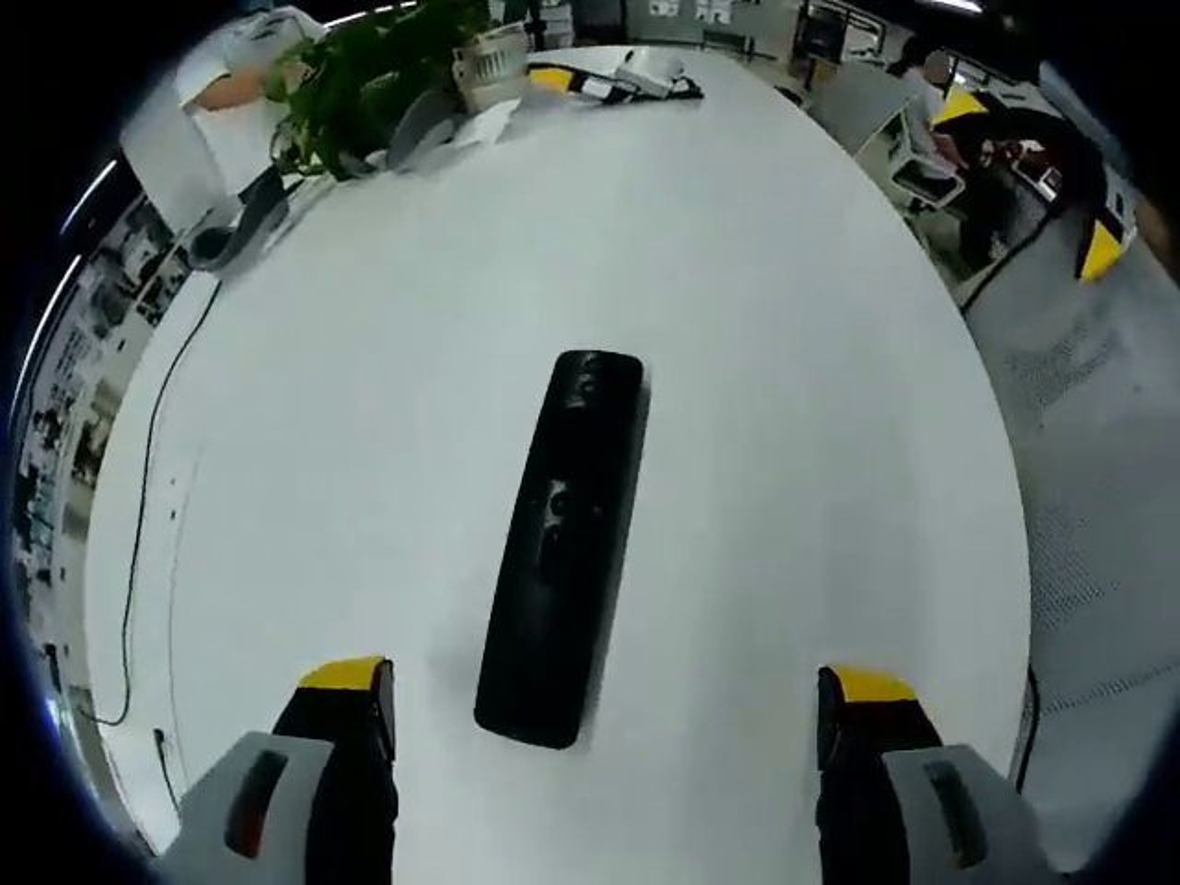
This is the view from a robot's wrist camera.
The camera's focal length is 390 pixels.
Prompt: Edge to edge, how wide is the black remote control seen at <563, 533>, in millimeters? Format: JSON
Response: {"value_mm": 36}

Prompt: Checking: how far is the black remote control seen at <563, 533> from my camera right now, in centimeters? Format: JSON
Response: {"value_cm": 13.0}

